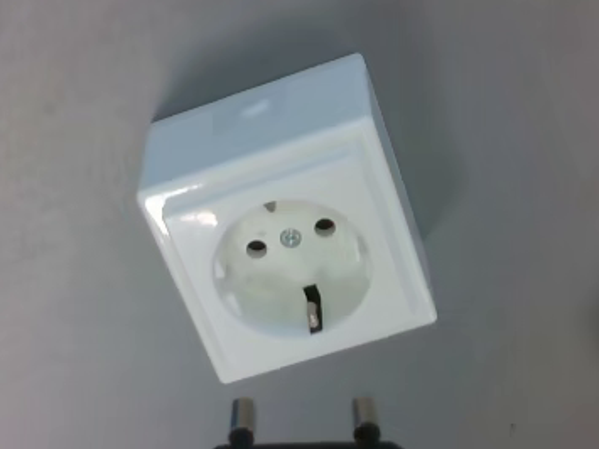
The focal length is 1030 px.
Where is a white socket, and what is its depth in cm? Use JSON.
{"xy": [274, 198], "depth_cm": 24.4}
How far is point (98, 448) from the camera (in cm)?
34.1
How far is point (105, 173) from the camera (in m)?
0.293
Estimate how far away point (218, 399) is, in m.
0.332
